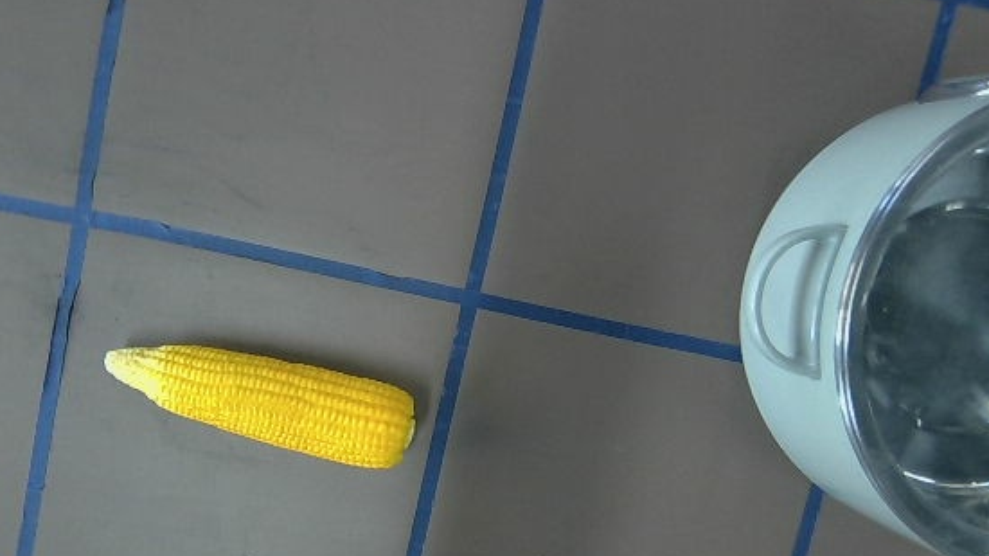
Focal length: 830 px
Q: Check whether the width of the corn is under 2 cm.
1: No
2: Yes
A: 1
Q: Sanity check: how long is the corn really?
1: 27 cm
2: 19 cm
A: 2
